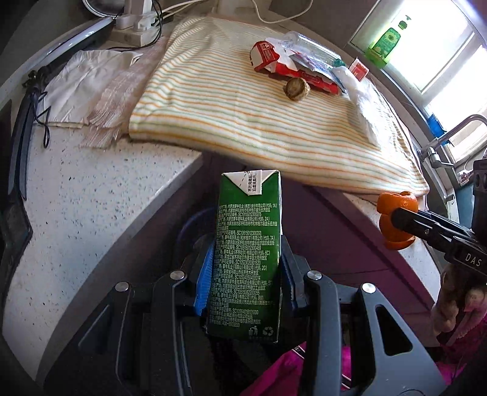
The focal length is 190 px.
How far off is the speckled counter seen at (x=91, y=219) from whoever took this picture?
4.9 inches or so.

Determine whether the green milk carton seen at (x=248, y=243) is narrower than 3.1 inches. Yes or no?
Yes

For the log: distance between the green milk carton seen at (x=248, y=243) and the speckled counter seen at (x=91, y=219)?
About 5.5 inches apart.

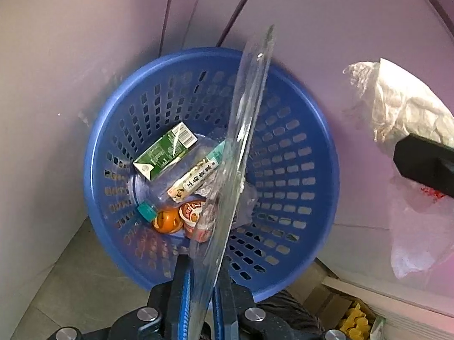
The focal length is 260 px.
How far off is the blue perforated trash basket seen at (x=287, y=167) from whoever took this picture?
12.6 inches or so.

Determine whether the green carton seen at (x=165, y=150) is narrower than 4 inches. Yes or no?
Yes

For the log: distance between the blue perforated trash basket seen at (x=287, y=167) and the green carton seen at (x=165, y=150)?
About 6.7 inches apart.

